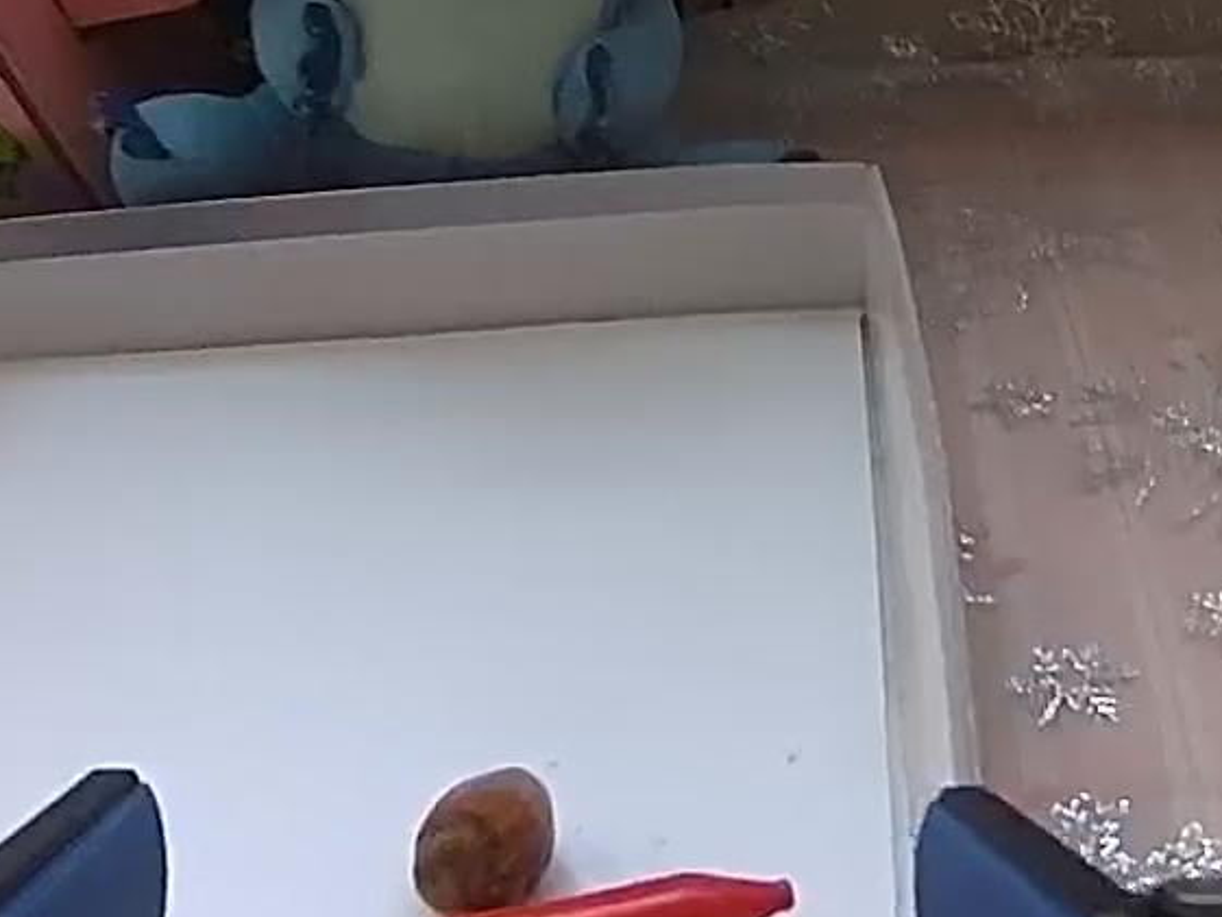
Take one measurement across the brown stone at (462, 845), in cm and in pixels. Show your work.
Actual size ≈ 1.9 cm
Endpoints: (411, 855), (553, 829)
Size in pixels = sqrt((553 - 411)^2 + (855 - 829)^2) = 144 px
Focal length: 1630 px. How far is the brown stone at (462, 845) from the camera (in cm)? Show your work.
Depth = focal length * actual size / size in pixels = 1630 * 1.9 / 144 = 21.5 cm
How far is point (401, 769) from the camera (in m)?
0.239
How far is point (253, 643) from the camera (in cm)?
26.6
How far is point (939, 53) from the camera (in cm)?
40.1
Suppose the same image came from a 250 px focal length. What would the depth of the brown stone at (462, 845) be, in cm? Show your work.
Depth = focal length * actual size / size in pixels = 250 * 1.9 / 144 = 3.3 cm
